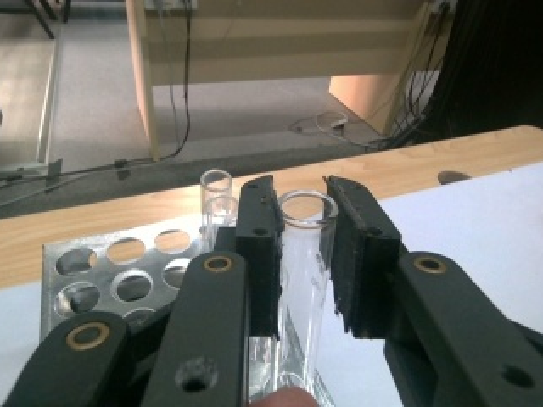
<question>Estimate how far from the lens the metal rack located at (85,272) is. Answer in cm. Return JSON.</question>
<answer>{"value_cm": 17.1}</answer>
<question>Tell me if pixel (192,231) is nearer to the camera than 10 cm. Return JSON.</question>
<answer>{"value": false}</answer>
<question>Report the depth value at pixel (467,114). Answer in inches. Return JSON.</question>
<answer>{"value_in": 55.4}</answer>
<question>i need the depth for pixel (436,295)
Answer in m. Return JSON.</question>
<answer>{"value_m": 0.065}</answer>
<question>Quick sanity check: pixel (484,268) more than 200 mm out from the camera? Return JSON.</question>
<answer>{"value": true}</answer>
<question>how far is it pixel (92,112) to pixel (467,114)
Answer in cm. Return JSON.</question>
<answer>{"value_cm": 175.2}</answer>
